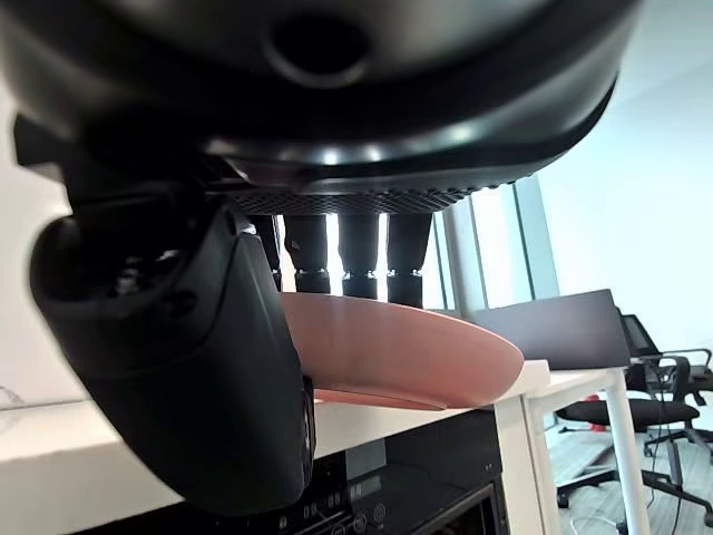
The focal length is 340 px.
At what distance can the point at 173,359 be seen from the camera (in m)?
0.051

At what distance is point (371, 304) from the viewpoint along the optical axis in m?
0.102

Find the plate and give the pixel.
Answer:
(402, 351)

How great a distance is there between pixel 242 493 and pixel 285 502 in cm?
1.5

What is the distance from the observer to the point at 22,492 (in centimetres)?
13.9

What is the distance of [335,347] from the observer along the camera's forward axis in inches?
3.93

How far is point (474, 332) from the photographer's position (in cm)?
11.1

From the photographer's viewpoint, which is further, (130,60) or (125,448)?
(125,448)

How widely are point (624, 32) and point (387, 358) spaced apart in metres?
0.086

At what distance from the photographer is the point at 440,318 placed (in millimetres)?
107

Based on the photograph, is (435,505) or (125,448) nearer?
(125,448)

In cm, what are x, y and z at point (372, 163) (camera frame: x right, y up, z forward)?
(0.3, 1.9, 5.4)

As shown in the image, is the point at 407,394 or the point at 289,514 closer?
the point at 407,394

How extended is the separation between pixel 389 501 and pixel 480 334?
0.831ft

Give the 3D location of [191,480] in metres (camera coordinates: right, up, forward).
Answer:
(-0.031, -0.037, 0.063)

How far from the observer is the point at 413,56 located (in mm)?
43

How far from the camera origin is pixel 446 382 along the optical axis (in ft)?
0.358

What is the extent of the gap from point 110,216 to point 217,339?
2.5 centimetres
